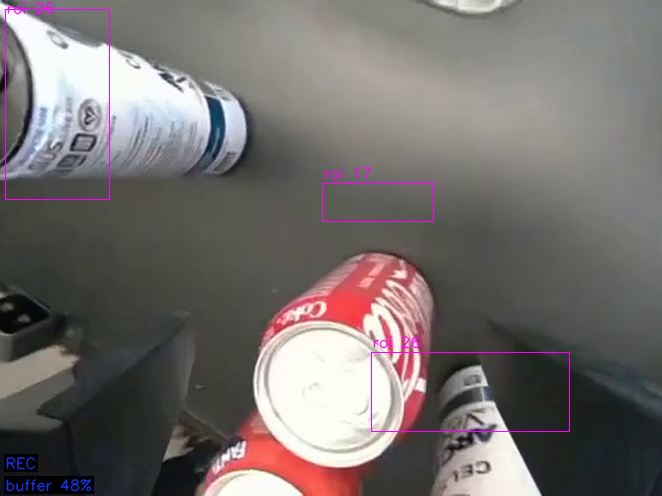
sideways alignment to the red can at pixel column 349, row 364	0.007 m right
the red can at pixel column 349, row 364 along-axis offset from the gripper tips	0.029 m
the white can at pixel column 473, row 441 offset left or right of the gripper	0.069 m right
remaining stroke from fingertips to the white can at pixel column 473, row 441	0.060 m
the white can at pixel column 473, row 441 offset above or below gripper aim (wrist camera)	0.093 m down
